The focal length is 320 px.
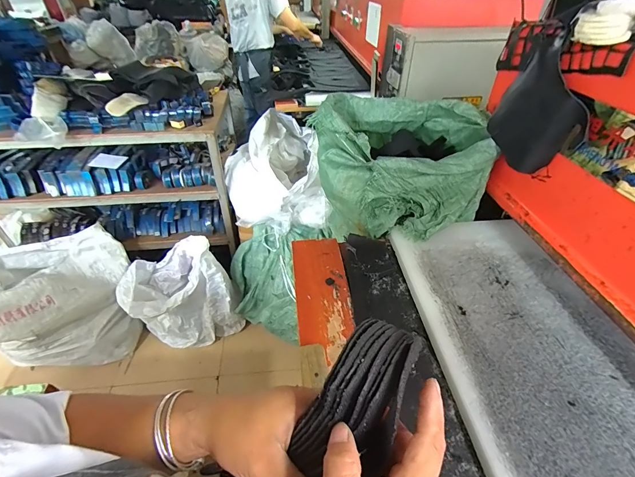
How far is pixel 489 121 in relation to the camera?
733 mm

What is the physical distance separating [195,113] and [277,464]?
143.2 centimetres

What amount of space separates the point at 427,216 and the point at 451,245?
87mm

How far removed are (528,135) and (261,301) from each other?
131.6 centimetres

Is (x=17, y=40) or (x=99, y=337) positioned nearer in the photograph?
(x=17, y=40)

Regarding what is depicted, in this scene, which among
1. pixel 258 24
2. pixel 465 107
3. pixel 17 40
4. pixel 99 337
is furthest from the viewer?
pixel 258 24

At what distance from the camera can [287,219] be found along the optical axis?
1417 mm

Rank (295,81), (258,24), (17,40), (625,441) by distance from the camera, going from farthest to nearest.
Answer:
(258,24) → (295,81) → (17,40) → (625,441)

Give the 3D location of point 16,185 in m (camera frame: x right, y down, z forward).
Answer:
(-1.220, -0.213, 1.304)

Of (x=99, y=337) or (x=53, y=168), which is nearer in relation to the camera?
(x=53, y=168)

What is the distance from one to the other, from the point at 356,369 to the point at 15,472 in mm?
210

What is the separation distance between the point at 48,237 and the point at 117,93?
29.67 inches

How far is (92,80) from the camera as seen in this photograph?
124.2 cm

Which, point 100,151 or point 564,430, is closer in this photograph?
point 564,430

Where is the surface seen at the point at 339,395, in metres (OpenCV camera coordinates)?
(0.016, 0.114, 0.234)

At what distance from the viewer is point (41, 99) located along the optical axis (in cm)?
113.4

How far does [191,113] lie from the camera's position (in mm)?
1361

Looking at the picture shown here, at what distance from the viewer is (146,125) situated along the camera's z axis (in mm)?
1290

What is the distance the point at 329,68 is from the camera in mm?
1898

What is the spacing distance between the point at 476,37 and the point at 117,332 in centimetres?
190.3

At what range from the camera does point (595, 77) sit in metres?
0.532

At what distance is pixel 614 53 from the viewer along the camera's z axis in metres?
0.496

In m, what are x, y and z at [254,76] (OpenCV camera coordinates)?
(-0.458, -1.175, 2.318)
